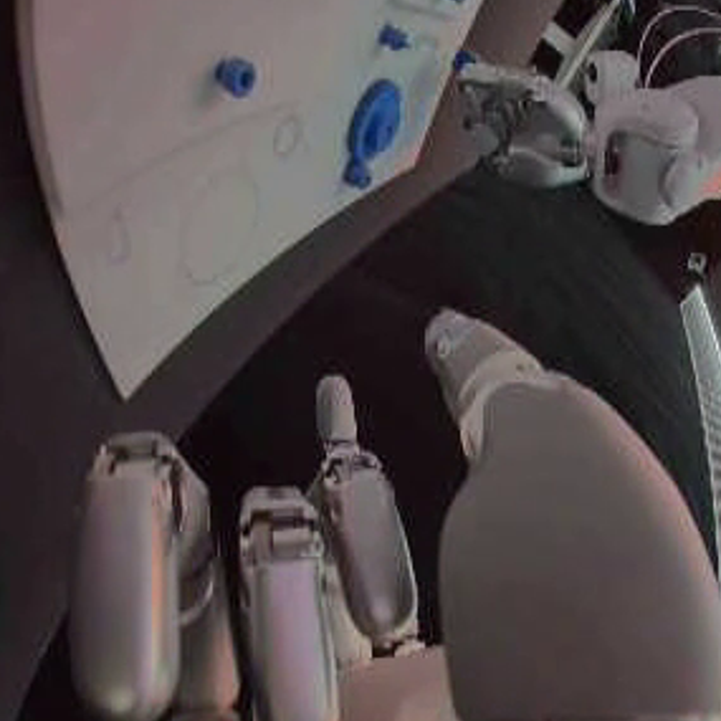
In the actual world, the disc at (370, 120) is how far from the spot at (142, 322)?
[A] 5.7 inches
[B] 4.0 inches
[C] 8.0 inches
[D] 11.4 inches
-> C
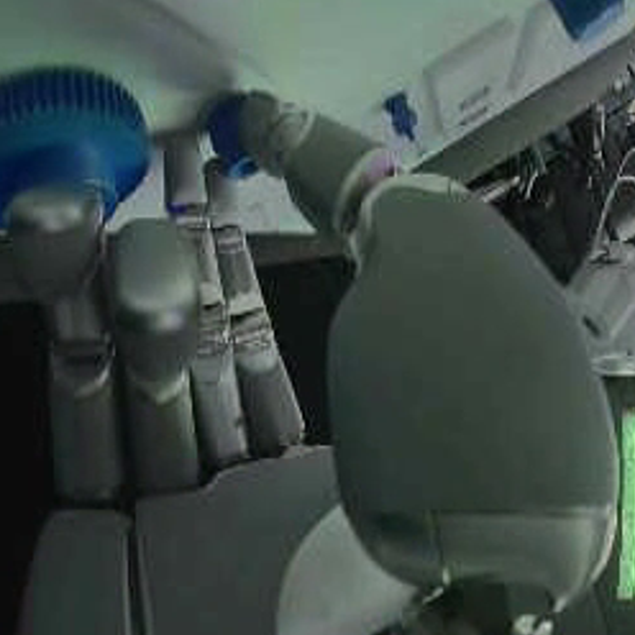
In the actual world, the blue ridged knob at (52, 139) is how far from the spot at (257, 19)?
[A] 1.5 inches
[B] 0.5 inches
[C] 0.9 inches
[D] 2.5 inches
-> D
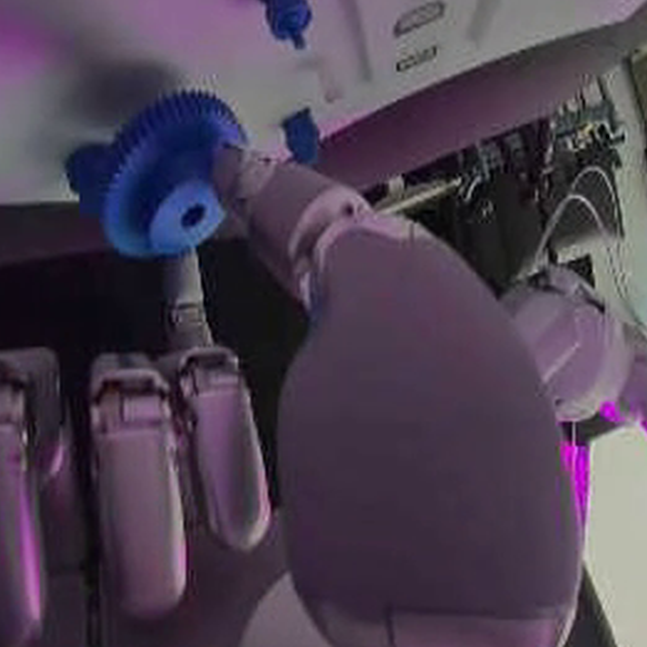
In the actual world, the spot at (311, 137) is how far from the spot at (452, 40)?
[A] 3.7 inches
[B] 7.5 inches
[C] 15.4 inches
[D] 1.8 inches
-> A
